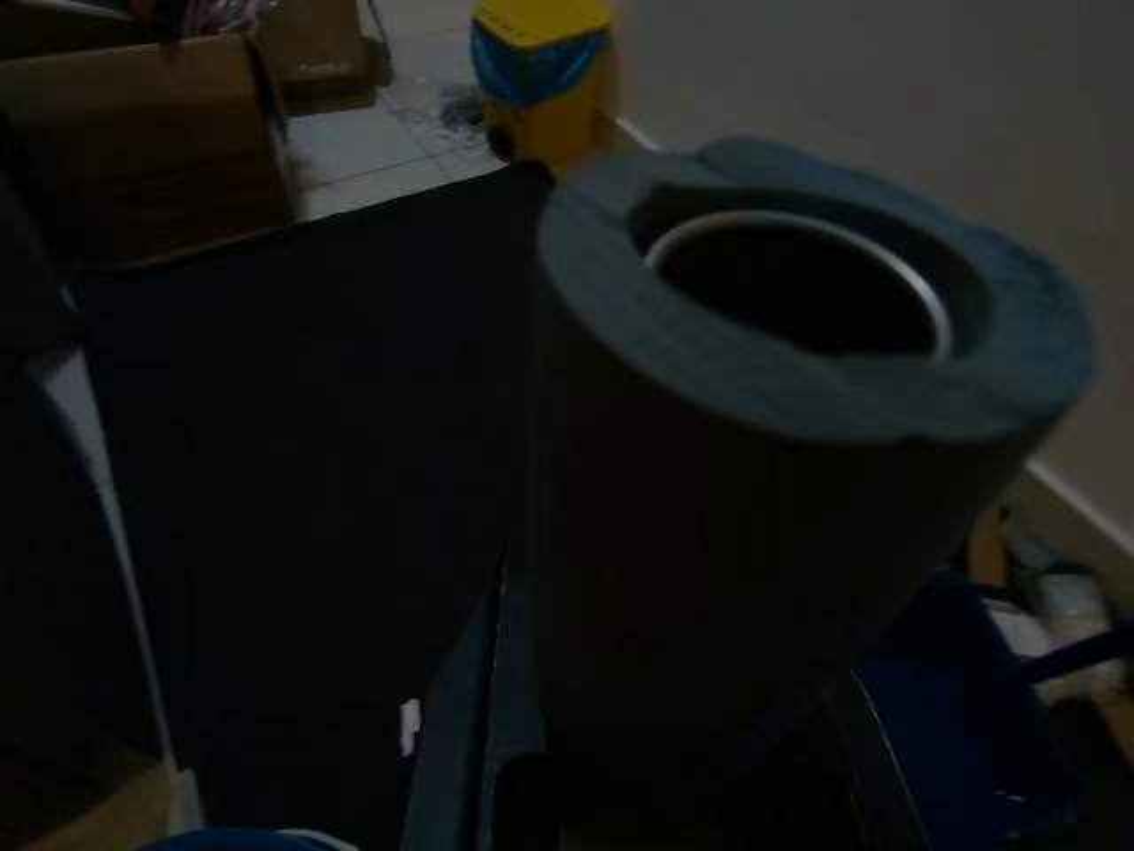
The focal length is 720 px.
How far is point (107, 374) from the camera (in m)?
0.993
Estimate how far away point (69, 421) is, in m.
0.931
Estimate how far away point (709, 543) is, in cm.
4.7
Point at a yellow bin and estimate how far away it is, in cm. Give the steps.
Location: (537, 48)
Edge pixels: (479, 81), (598, 81)
Size in the image = 598 - 479 = 119 px
Actual size ≈ 21.5 cm
Distance from the camera = focal length · actual size / size in the image = 720 · 21.5 / 119 = 130.1 cm
